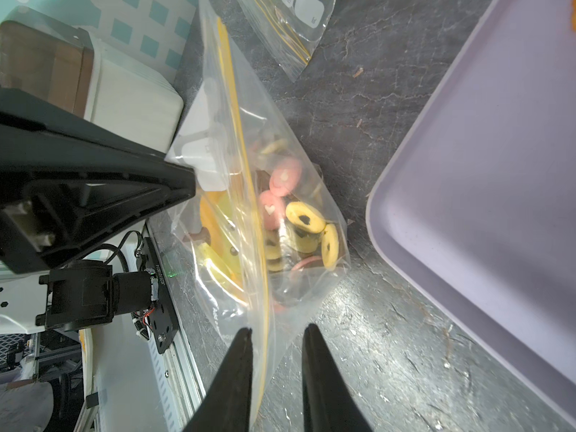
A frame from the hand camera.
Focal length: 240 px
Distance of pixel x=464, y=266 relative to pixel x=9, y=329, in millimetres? 457 mm
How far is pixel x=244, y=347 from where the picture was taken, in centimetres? 8 cm
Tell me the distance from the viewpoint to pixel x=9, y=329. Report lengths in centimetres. 27 cm
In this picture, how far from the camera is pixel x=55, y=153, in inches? 3 in
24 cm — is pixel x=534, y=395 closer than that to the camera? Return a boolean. true
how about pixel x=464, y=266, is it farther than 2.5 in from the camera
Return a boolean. true
